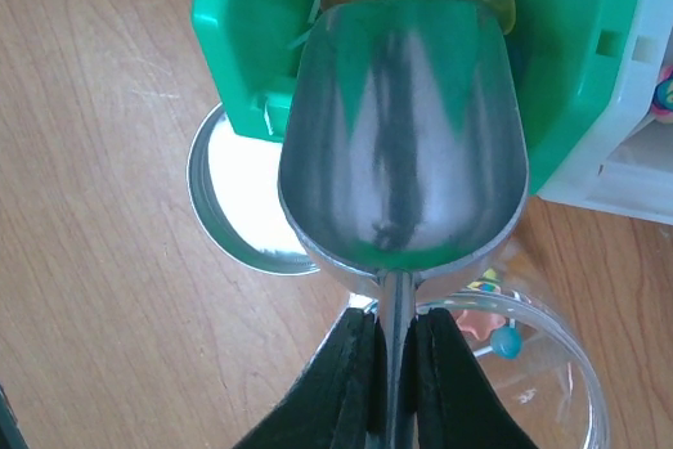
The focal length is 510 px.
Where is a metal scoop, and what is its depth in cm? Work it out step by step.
Pixel: (405, 171)
Edges: (304, 248), (523, 206)
Apparent span = √((523 - 304)² + (248 - 206)²) = 223 px
Physical span ≈ 4.8 cm
Depth = focal length · physical span / apparent span = 510 · 4.8 / 223 = 11.0 cm
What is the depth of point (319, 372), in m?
0.067
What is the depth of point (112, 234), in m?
0.241
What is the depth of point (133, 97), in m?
0.229
